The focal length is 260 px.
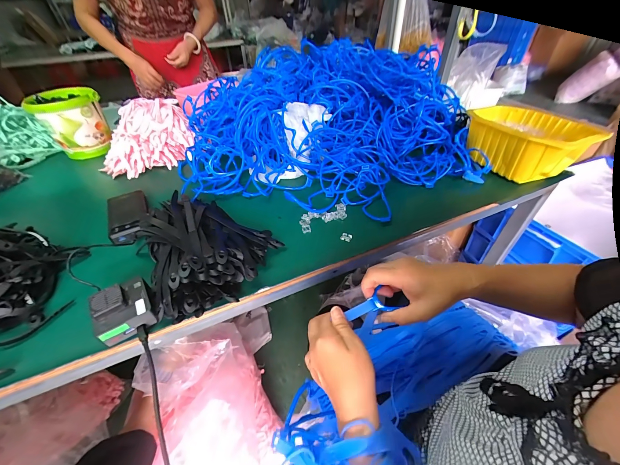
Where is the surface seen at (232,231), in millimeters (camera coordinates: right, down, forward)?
(-139, -2, 469)

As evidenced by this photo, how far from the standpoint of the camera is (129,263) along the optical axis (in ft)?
1.607

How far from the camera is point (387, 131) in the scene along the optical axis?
66.8cm

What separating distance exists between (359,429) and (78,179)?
102.8 centimetres

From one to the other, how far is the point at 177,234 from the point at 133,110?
59.5cm

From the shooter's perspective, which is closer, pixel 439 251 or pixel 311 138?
pixel 311 138

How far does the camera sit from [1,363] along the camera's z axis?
351mm

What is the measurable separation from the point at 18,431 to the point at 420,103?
1481mm

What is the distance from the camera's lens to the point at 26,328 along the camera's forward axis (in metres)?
0.378

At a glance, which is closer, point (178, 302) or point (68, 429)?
point (178, 302)

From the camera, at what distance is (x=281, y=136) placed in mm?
675

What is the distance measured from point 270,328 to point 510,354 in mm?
863

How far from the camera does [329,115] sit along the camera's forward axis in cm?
67.8

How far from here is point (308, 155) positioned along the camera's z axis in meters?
0.674

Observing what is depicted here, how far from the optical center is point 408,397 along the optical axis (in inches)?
16.11

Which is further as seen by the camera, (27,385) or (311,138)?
(311,138)

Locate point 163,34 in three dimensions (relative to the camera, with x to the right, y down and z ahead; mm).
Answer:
(-638, -866, 1141)

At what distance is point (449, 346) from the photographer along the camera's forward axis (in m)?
0.467

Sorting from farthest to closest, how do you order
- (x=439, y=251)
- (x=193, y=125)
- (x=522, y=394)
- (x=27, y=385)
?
(x=439, y=251), (x=193, y=125), (x=27, y=385), (x=522, y=394)

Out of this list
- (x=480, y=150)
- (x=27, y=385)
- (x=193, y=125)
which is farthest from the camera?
(x=193, y=125)

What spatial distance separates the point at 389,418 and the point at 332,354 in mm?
195

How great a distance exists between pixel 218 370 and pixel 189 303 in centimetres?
41.7

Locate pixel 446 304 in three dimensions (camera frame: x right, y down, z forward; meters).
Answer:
(0.163, 0.085, 0.311)
